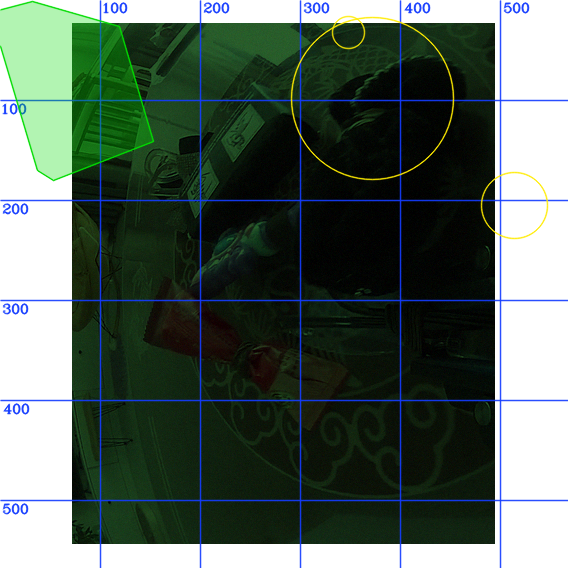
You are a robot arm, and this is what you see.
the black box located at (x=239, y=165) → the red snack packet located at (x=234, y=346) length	103 millimeters
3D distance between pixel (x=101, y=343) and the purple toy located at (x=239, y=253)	2655 millimeters
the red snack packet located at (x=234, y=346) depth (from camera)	164 millimeters
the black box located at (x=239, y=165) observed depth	180 millimeters
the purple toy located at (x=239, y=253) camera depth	168 millimeters
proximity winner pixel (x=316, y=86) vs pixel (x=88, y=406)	pixel (x=316, y=86)
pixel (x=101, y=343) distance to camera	2318 millimeters
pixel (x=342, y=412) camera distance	148 millimeters
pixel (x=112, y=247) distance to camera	2430 millimeters
